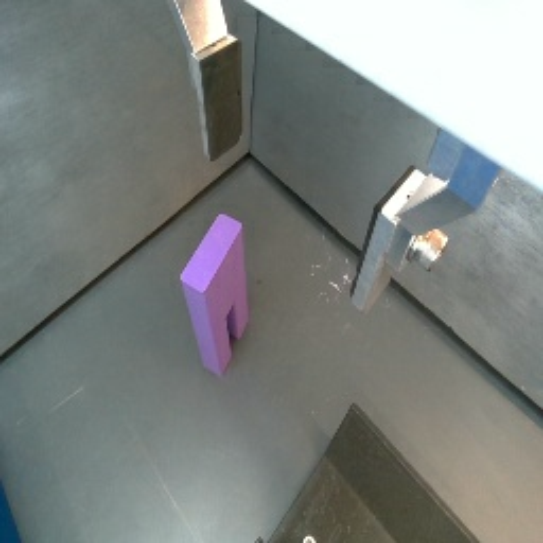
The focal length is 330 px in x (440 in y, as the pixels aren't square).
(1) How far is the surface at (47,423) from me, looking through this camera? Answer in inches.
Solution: 11.0 inches
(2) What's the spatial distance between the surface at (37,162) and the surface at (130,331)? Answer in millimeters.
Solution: 148 millimeters
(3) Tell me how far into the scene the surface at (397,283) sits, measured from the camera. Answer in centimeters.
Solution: 33.1 centimeters
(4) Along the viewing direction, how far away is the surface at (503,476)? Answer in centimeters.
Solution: 25.9 centimeters
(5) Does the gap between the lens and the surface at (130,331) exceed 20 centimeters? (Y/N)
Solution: Y
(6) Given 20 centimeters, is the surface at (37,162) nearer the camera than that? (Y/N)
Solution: N
